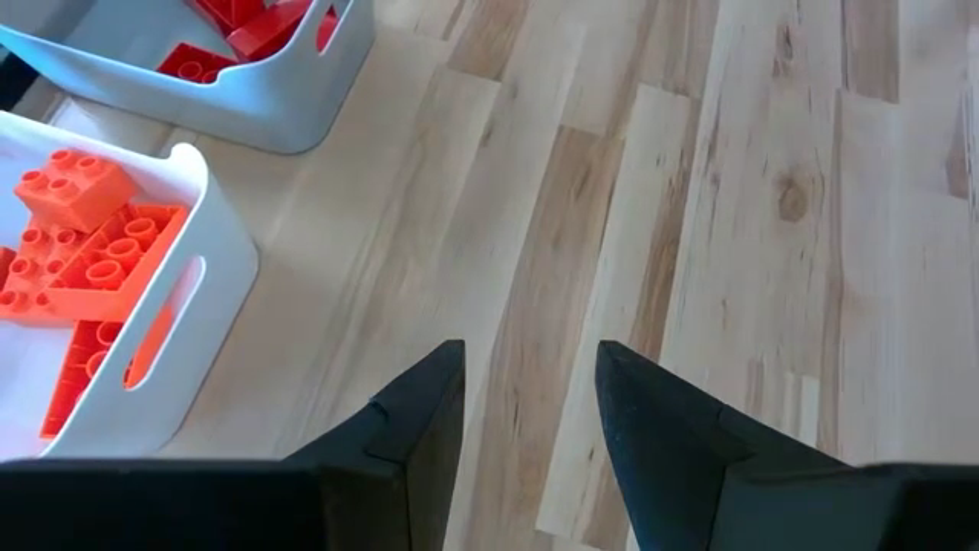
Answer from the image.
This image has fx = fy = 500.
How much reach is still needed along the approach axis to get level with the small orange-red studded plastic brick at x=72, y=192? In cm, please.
12.7cm from the fingertips.
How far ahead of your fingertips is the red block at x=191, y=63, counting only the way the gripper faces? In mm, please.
Something like 212mm.
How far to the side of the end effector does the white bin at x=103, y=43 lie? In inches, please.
Approximately 10.0in to the left.
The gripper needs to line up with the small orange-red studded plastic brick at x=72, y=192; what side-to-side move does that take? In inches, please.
About 8.0in to the left.
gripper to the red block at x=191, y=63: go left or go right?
Left, that's it.
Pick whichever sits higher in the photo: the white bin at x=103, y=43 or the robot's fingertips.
In the photo, the white bin at x=103, y=43 appears higher than the robot's fingertips.
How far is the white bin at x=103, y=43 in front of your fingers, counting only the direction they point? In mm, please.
241mm.
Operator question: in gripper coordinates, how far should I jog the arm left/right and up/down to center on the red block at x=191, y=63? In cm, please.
Move the gripper 18.5cm to the left and 7.6cm up.
